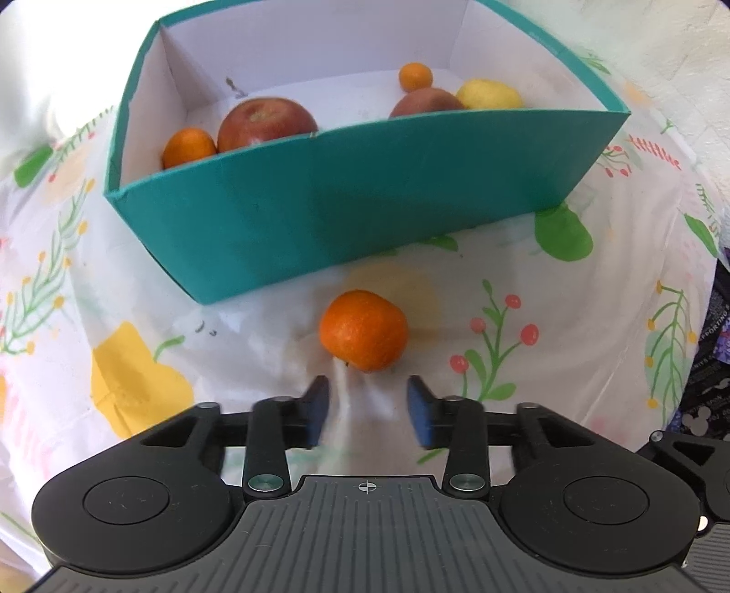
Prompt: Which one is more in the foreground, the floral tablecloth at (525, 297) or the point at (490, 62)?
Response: the floral tablecloth at (525, 297)

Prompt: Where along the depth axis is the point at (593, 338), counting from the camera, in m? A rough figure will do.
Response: 0.20 metres

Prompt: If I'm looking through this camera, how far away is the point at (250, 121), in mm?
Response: 175 millimetres

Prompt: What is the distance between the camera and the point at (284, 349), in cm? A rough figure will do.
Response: 18 centimetres

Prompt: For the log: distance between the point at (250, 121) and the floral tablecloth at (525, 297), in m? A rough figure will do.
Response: 0.21 metres

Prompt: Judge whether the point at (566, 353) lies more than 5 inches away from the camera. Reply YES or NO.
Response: YES

